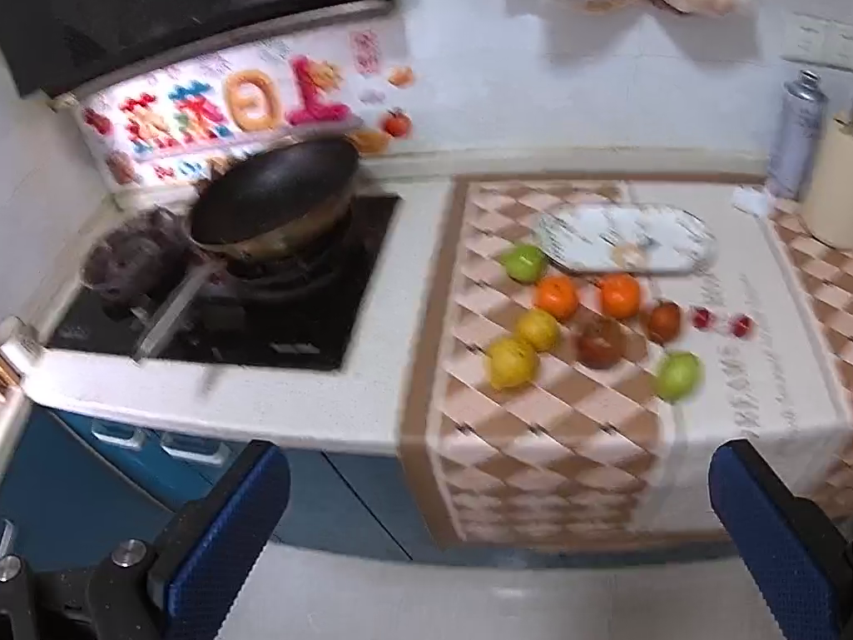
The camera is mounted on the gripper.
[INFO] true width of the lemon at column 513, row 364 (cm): 6.2
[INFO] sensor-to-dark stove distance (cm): 73.3
